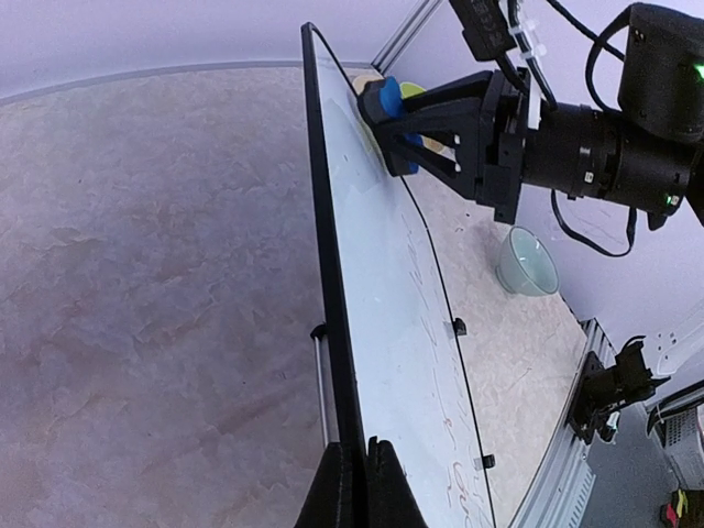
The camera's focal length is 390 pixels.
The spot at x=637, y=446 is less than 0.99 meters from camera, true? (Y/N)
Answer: Y
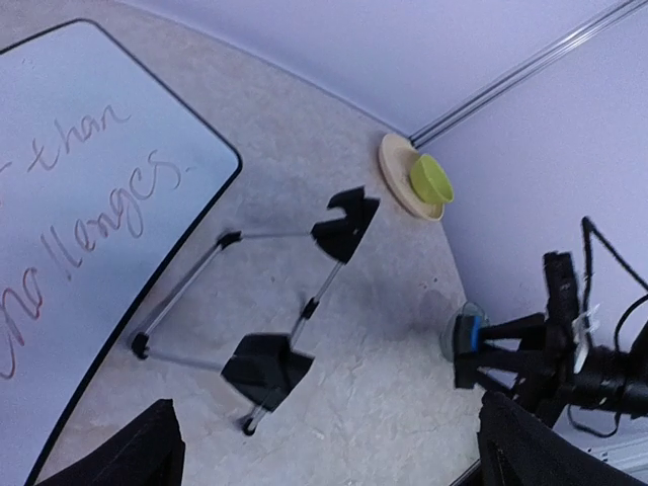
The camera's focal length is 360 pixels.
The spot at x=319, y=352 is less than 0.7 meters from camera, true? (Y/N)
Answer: Y
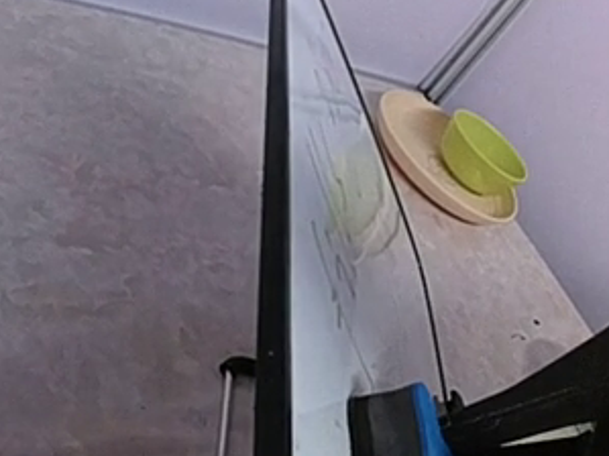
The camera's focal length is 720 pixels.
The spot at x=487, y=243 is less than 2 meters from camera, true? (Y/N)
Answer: Y
